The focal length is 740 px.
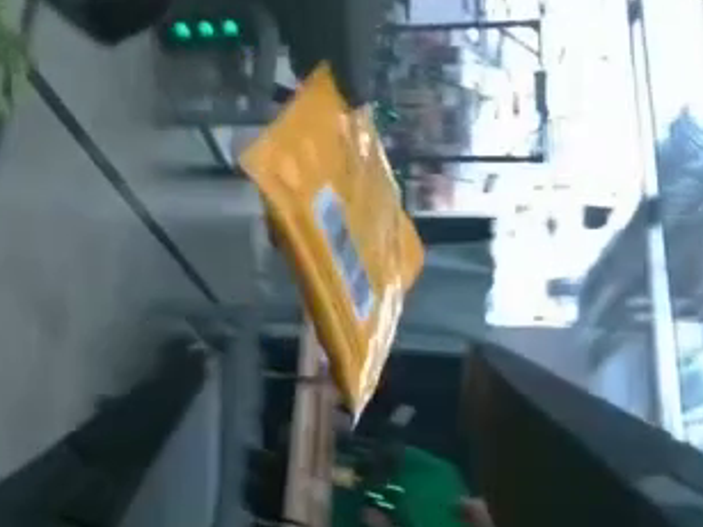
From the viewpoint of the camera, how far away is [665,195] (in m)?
4.032

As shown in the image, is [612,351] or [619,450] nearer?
[619,450]

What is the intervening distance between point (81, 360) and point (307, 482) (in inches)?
37.31

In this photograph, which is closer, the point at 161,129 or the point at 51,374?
the point at 51,374

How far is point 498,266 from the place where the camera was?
405.8cm

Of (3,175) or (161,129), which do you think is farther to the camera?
(161,129)

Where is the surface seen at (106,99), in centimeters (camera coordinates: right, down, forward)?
(-92.6, -62.0, 271.3)

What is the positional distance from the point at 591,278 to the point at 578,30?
1.313 metres

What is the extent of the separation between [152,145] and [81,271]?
788 millimetres

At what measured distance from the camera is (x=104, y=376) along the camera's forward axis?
278.1 centimetres

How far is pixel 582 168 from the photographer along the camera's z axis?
4070 millimetres

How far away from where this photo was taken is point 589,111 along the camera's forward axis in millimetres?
4079

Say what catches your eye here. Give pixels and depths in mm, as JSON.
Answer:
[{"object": "held sachet", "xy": [333, 241], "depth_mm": 176}]

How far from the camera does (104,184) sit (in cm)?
274.9

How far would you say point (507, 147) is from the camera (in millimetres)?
4051

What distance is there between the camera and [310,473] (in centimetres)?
279.6

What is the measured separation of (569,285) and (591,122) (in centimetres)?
86.1

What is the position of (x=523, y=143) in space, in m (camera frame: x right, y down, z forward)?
(0.886, -0.634, 4.049)
